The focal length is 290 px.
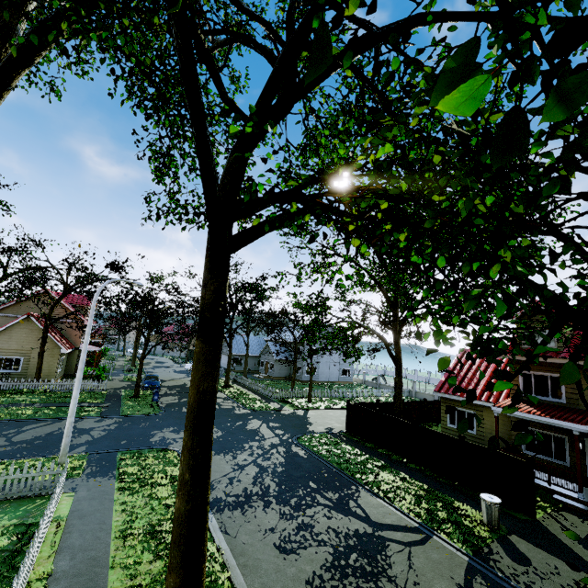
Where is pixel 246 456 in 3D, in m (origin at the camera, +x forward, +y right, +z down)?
(15.68, -2.52, 8.65)

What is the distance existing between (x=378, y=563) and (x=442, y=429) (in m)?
15.2

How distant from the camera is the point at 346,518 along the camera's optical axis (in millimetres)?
10734

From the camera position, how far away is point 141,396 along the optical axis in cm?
2739

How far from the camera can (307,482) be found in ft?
43.5

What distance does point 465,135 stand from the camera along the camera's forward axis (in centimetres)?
354

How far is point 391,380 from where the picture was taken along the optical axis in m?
65.7

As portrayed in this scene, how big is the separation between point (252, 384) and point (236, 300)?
34.8 feet

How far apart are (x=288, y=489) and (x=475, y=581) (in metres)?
6.81

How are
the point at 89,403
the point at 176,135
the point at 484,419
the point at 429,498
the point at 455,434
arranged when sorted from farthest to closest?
1. the point at 89,403
2. the point at 455,434
3. the point at 484,419
4. the point at 176,135
5. the point at 429,498

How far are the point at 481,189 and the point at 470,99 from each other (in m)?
3.17

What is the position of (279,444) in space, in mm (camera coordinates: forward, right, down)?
(17969, -870, 9181)

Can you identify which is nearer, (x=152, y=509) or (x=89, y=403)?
(x=152, y=509)

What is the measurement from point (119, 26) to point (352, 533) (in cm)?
1514

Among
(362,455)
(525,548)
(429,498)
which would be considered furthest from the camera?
(362,455)

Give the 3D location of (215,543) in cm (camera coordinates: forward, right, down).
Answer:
(885, -237, 751)

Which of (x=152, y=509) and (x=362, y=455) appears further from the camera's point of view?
(x=362, y=455)

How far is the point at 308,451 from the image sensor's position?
1716 centimetres

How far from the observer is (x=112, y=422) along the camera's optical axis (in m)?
19.4

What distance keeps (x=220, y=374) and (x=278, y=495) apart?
1523 inches

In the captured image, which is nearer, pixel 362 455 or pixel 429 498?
pixel 429 498

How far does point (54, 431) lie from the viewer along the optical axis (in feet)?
55.4

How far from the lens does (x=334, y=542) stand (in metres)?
9.35
